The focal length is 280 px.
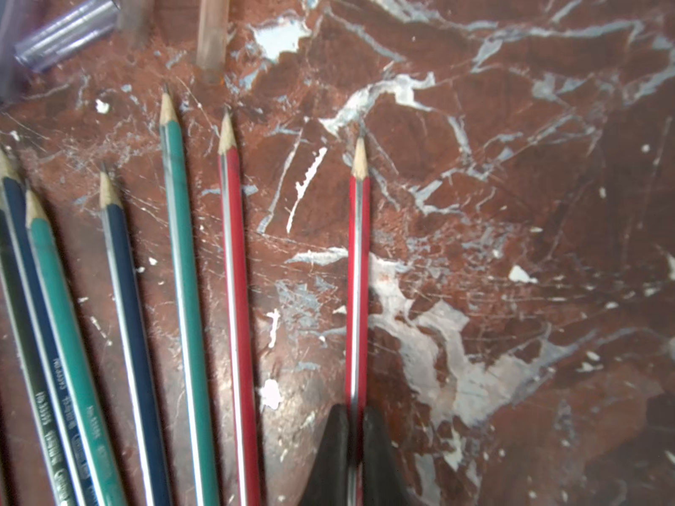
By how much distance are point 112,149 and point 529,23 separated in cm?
16.3

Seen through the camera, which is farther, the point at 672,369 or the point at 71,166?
the point at 71,166

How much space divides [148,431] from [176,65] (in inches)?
5.12

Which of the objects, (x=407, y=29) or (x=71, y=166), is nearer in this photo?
(x=407, y=29)

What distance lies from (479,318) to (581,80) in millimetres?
82

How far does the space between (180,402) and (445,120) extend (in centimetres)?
13.6

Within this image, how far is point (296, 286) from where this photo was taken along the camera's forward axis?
104 millimetres

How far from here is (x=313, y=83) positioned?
107 millimetres

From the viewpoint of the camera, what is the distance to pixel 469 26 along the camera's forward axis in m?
0.098

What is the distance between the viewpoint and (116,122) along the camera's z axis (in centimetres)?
12.1

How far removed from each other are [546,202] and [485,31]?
6.0 centimetres

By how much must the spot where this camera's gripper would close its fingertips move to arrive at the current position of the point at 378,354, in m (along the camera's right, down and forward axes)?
(0.008, -0.018, 0.003)

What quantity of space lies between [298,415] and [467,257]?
0.078 meters

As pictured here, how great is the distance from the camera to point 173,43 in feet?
0.389

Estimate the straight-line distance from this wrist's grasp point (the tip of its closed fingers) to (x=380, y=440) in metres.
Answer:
0.021

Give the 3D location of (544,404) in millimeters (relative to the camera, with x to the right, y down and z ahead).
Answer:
(67, 46, 88)

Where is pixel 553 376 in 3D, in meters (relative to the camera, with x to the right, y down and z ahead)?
(0.070, 0.037, 0.088)

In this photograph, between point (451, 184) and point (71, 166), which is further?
point (71, 166)

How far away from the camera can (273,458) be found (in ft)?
0.336

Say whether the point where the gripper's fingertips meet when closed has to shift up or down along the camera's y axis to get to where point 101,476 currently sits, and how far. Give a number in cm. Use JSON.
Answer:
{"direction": "down", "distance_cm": 2.4}

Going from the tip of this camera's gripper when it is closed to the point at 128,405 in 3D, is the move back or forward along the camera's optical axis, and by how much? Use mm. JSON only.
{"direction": "forward", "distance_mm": 19}

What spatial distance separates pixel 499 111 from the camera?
0.095 m

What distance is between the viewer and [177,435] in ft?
0.359

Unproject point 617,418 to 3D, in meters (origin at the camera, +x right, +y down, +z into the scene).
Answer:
(0.088, 0.048, 0.084)

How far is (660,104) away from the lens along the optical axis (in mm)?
86
